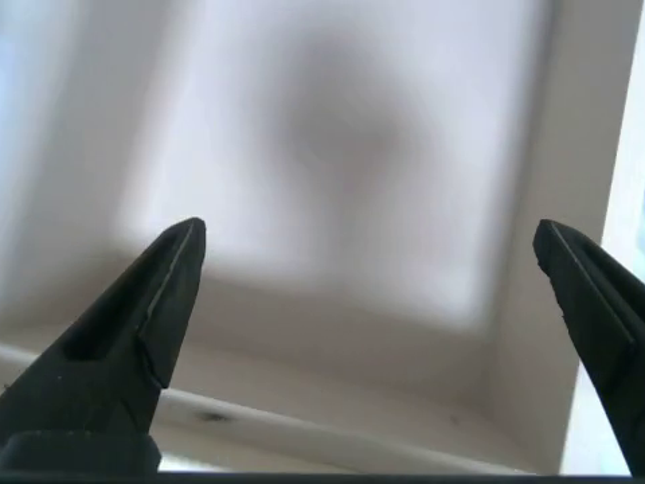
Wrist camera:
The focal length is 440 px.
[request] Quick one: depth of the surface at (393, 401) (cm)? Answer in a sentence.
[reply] The surface at (393, 401) lies at roughly 31.8 centimetres from the camera.
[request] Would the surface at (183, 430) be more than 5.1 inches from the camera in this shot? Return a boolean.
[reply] True
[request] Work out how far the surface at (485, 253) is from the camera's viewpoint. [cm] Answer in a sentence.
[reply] The surface at (485, 253) has a depth from the camera of 35.3 centimetres.
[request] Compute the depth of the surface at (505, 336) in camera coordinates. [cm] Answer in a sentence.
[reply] The z-distance from the camera to the surface at (505, 336) is 32.1 centimetres.
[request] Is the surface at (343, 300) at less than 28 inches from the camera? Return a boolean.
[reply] True
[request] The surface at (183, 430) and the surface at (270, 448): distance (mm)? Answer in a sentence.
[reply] A straight line from the surface at (183, 430) to the surface at (270, 448) would be 44 millimetres long.
